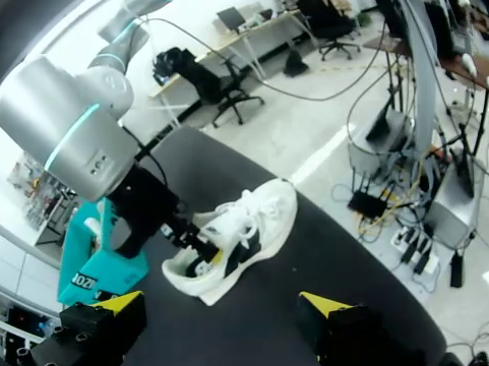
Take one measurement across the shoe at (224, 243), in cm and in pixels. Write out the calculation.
Actual span ≈ 28.3 cm
Edge pixels: (173, 285), (294, 188)
Span in the image = sqrt((294 - 173)^2 + (285 - 188)^2) = 155 px
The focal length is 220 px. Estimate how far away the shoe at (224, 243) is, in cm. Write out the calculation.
Depth = focal length * actual span / span in the image = 220 * 28.3 / 155 = 40.2 cm
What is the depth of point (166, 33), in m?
2.197
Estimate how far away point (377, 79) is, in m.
1.410
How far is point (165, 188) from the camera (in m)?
0.264
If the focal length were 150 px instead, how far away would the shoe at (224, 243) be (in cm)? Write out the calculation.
Depth = focal length * actual span / span in the image = 150 * 28.3 / 155 = 27.4 cm
